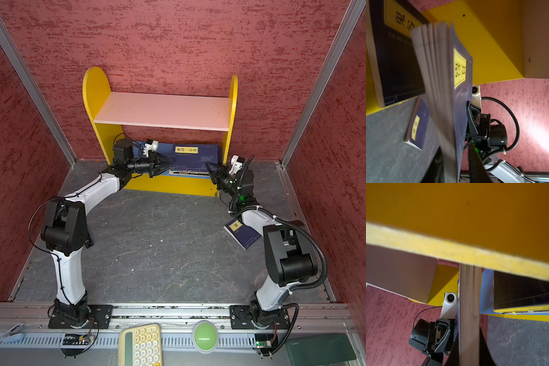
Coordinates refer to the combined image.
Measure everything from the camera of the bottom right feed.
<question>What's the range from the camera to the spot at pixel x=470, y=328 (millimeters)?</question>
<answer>59</answer>
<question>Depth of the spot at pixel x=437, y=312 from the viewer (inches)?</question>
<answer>31.4</answer>
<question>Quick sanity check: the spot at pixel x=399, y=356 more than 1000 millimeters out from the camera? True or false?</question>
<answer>False</answer>
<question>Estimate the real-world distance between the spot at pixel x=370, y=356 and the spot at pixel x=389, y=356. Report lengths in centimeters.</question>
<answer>9.9</answer>
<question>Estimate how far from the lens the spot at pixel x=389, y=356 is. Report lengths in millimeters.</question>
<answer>688</answer>
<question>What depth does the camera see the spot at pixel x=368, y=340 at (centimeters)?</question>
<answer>71.5</answer>
